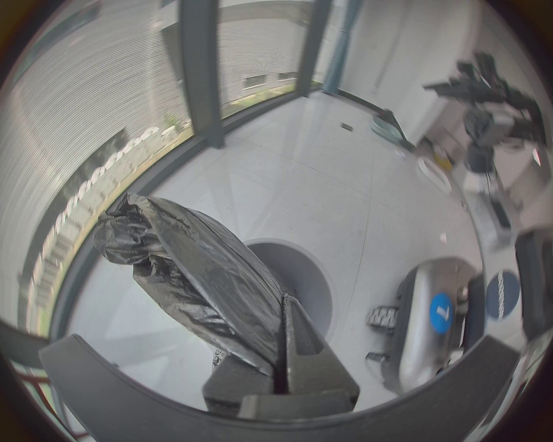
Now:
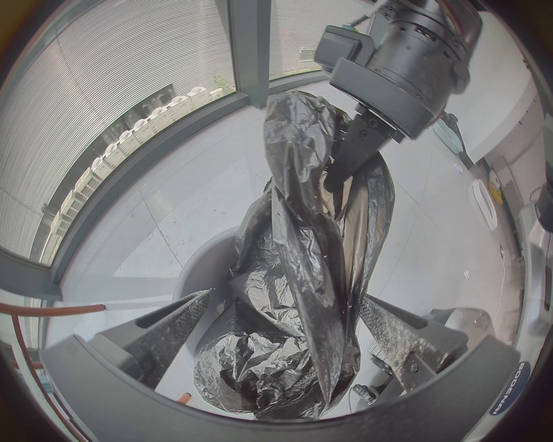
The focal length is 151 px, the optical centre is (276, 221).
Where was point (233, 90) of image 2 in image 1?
[191, 133]
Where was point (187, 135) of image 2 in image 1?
[156, 184]
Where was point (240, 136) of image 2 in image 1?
[204, 177]
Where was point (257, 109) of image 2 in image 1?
[215, 149]
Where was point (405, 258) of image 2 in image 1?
[368, 243]
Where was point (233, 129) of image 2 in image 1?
[197, 172]
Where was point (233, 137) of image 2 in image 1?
[198, 179]
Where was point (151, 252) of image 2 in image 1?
[149, 297]
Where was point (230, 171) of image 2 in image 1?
[203, 209]
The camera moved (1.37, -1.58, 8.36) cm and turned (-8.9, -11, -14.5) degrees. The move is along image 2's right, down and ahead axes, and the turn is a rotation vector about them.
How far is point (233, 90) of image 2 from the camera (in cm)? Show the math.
Same point in image 1: (191, 133)
Lens distortion: too large to triangulate
Depth by eye ≈ 57.7 cm
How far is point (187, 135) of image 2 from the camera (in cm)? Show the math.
Same point in image 1: (156, 184)
Lens distortion: too large to triangulate
Depth by eye ≈ 52.8 cm
